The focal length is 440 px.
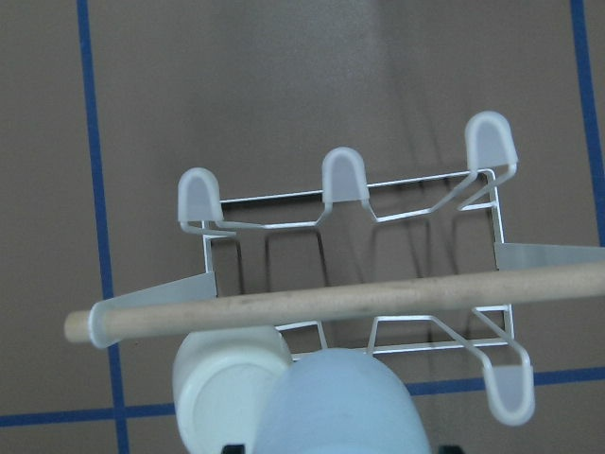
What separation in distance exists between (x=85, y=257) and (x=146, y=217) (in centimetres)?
6.5

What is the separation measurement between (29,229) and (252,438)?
29.7 cm

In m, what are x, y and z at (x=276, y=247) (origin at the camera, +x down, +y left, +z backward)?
(0.018, 0.022, -0.352)

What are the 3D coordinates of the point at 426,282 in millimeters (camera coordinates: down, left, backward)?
(23, -49, -174)

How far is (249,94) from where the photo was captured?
0.359 m

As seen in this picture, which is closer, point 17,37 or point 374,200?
point 374,200

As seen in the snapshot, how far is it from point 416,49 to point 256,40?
129 mm

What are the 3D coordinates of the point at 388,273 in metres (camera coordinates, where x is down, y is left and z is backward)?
(0.038, -0.066, -0.344)

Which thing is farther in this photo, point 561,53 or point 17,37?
point 17,37

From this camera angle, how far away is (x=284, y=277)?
0.351 m

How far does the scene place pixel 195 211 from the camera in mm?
202

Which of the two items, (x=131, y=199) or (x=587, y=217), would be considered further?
(x=131, y=199)

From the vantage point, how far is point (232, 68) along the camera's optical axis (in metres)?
0.360

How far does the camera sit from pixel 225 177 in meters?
0.359

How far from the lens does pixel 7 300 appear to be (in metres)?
0.379

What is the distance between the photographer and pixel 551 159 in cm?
33.3

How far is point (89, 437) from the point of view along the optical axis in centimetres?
37.0

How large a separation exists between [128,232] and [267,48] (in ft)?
0.628

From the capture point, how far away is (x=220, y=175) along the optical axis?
36.0 cm

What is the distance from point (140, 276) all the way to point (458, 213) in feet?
0.867

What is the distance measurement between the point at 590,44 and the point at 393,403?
1.082ft
